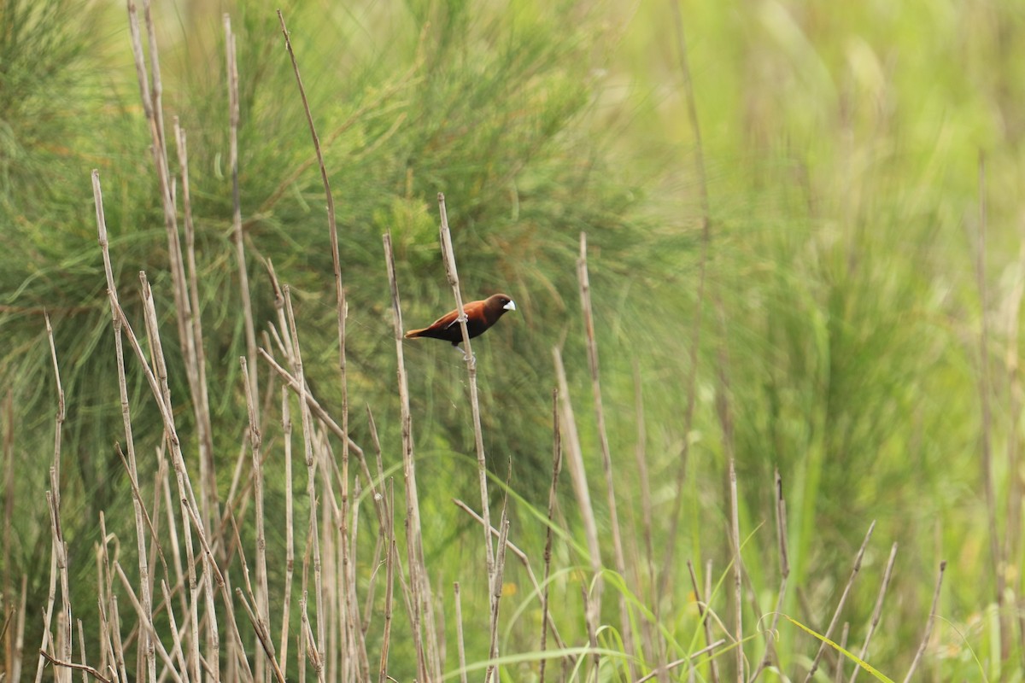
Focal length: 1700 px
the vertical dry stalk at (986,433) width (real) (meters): 0.01
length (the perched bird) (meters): 0.10
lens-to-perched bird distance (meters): 1.56
